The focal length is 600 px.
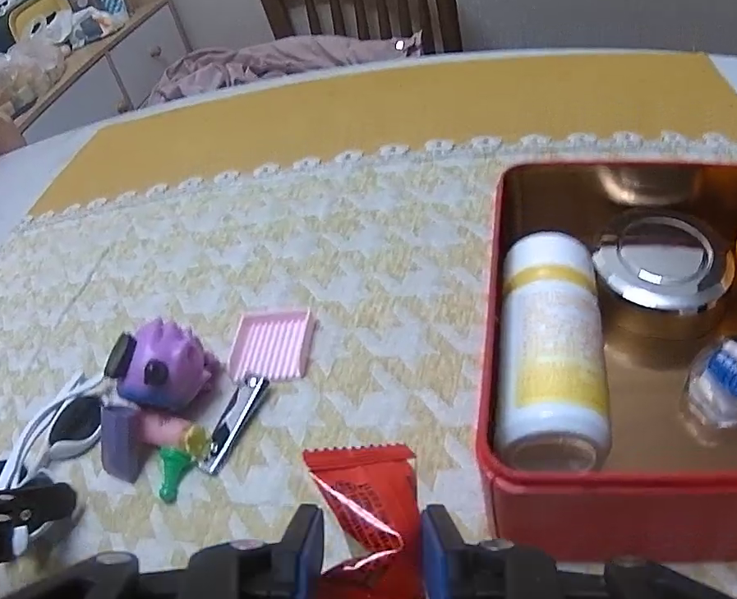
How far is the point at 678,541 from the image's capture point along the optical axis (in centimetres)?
18.8

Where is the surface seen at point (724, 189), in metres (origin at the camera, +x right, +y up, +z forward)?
(0.187, 0.064, 0.283)

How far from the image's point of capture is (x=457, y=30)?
990 mm

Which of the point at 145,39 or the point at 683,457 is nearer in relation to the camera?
the point at 683,457

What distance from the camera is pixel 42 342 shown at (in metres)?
0.402

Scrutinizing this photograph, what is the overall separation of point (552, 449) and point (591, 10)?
118.0cm

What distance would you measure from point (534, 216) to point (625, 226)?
5.0cm

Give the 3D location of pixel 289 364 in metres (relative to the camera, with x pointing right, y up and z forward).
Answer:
(-0.042, -0.034, 0.321)

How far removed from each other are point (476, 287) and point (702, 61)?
14.78 inches

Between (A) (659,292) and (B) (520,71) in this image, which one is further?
(B) (520,71)

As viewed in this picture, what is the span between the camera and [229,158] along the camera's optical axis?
0.519 m

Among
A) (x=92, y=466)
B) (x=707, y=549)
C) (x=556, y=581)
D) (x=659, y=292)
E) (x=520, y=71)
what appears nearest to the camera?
(x=556, y=581)

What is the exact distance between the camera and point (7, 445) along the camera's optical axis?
0.335m

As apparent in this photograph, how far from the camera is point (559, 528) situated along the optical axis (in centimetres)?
19.4

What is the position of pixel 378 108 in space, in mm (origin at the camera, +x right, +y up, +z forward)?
(8, 168, 520)

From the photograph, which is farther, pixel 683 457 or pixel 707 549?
pixel 683 457

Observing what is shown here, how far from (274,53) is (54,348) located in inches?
33.36

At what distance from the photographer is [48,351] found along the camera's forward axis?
1.286 feet

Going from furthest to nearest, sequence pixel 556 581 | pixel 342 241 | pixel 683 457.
pixel 342 241 → pixel 683 457 → pixel 556 581

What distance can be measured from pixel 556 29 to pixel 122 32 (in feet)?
2.819

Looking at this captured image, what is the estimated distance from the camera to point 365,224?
15.84 inches

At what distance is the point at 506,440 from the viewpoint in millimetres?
210

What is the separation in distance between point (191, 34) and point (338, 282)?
1.139m
